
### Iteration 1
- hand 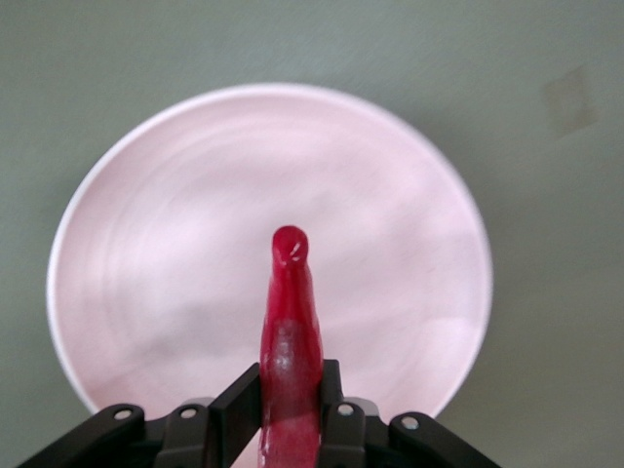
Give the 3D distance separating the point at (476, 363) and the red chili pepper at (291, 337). Around 0.140 m, point to point.
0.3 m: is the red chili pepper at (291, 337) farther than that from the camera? No
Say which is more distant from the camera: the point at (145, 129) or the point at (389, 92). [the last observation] The more distant is the point at (389, 92).

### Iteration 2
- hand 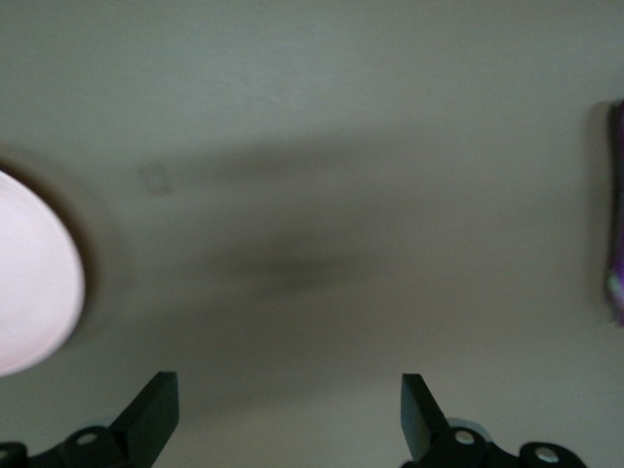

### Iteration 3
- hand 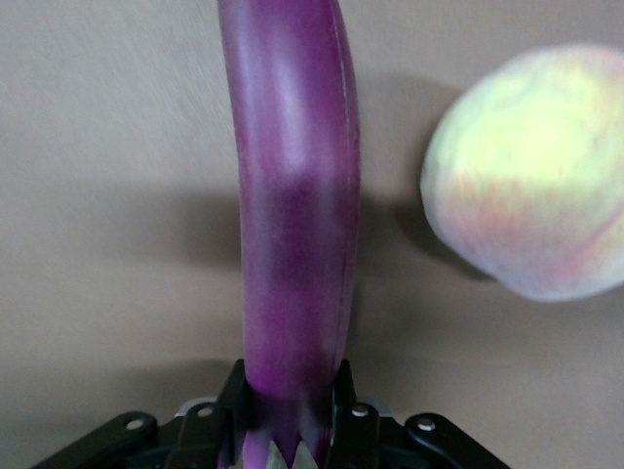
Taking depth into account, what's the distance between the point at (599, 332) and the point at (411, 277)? I get 0.105 m.

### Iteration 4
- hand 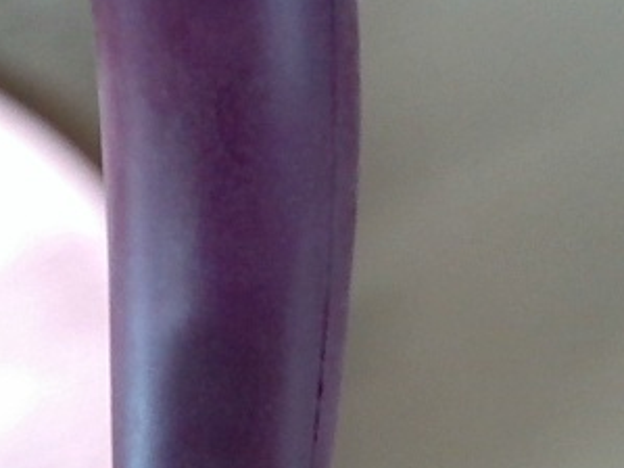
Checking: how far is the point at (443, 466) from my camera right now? I'd say 0.287 m.
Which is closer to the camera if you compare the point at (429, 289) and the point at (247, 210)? the point at (247, 210)
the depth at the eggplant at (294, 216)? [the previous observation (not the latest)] About 0.103 m.
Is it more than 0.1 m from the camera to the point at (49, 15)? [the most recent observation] Yes

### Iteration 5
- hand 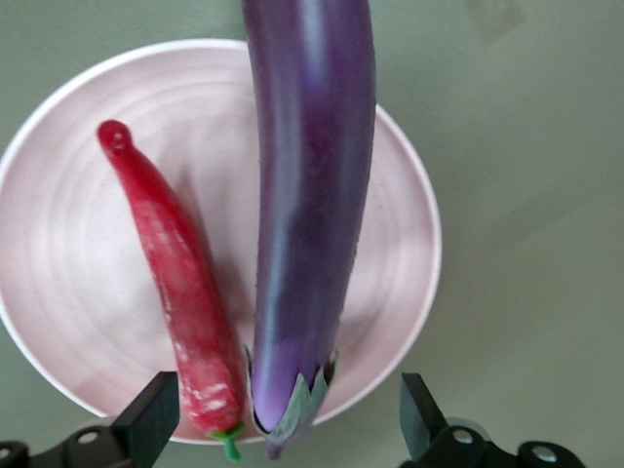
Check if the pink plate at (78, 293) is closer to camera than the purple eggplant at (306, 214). No

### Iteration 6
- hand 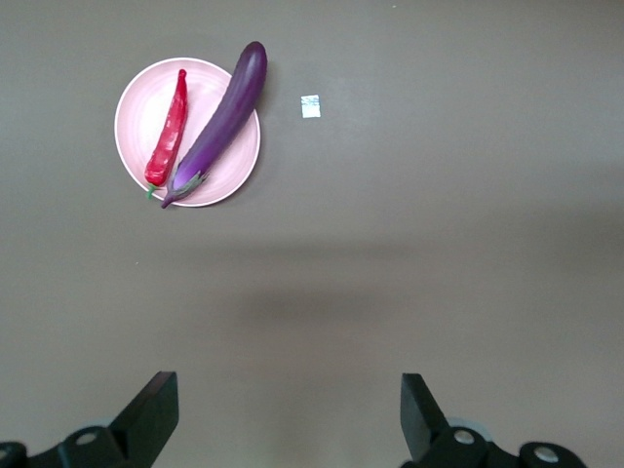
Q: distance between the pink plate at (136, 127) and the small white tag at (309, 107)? 0.246 m
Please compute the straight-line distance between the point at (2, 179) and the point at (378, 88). Estimated: 0.561 m.
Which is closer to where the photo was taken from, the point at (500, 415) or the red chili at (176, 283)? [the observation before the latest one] The red chili at (176, 283) sits closer.
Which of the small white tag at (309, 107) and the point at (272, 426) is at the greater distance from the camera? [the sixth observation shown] The point at (272, 426) is further away.
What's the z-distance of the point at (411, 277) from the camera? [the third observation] It's 0.164 m away.
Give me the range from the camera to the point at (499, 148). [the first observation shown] Around 0.187 m.
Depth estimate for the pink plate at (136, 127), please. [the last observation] The depth is 0.529 m.
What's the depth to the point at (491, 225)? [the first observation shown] Roughly 0.198 m.
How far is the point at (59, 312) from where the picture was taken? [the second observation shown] 0.339 m or so.
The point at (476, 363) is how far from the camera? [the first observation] 0.221 m or so.
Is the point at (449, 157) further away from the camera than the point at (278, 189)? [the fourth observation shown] Yes
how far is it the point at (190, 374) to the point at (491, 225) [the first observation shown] ~0.176 m
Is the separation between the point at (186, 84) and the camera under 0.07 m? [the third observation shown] No
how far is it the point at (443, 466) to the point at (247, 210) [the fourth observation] About 0.202 m.
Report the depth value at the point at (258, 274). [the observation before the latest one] I'd estimate 0.135 m.
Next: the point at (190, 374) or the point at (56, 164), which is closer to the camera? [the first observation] The point at (56, 164) is nearer.
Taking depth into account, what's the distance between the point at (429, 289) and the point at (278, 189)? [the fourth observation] My estimate is 0.152 m.
